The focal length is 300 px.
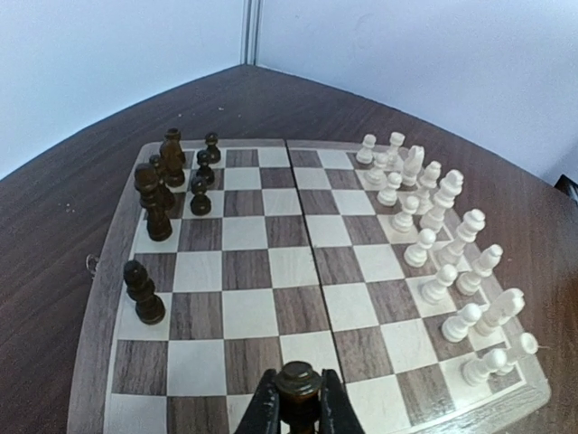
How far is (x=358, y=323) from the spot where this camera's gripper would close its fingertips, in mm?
79

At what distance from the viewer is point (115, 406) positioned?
0.112 m

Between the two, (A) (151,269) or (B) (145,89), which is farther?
(B) (145,89)

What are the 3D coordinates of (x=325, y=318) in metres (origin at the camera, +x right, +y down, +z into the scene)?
(0.016, 0.052, 0.165)

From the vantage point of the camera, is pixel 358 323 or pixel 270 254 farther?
pixel 270 254

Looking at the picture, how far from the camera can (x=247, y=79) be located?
19.78 inches

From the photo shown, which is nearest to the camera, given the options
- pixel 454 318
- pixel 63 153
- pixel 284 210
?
pixel 454 318

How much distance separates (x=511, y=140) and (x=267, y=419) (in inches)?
23.22

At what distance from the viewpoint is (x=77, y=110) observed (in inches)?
13.32

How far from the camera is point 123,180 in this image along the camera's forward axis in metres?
0.267

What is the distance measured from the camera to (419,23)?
16.63 inches

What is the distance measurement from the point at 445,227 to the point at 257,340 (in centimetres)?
17.8

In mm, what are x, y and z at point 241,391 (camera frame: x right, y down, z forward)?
(-27, 80, 130)

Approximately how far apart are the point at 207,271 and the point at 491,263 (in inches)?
7.01

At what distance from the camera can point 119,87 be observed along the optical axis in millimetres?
387

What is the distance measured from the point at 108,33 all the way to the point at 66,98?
0.112m

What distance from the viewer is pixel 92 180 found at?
262 millimetres

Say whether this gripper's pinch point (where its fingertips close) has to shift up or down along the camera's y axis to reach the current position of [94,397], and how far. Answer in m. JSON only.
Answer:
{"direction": "down", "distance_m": 0.033}

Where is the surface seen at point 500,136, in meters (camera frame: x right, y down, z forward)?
(0.372, -0.163, 0.454)

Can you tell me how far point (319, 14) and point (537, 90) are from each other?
433 millimetres

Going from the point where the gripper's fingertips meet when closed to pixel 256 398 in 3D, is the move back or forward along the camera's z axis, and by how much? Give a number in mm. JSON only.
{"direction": "back", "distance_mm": 19}

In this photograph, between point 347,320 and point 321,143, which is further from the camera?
point 321,143

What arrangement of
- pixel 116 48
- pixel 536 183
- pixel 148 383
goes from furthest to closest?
pixel 536 183, pixel 116 48, pixel 148 383

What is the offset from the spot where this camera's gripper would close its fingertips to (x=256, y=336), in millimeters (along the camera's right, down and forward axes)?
(-23, 6, 59)

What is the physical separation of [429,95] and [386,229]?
0.398m

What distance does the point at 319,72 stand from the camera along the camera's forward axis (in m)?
0.580

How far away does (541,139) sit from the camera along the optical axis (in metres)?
0.414
